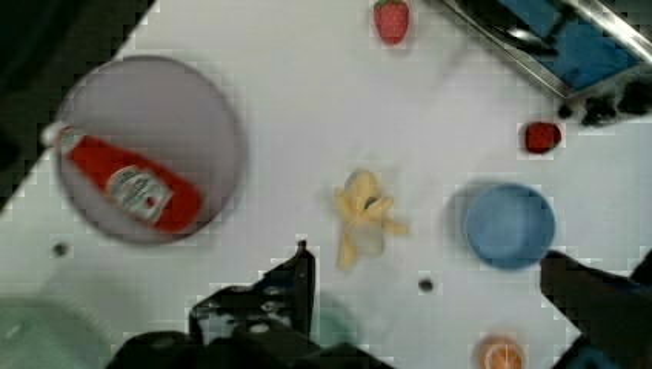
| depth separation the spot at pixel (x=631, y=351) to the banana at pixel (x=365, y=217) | 48.2 centimetres |
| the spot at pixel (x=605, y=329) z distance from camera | 13.2 centimetres |
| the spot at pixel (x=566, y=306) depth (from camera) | 14.8 centimetres |
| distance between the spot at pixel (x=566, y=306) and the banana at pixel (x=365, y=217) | 45.5 centimetres |
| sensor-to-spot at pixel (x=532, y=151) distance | 60.9 centimetres |
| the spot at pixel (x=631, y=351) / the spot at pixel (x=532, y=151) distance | 52.7 centimetres |
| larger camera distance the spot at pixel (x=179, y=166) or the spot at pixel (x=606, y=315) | The spot at pixel (x=179, y=166) |
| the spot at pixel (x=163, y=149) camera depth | 58.6 centimetres |
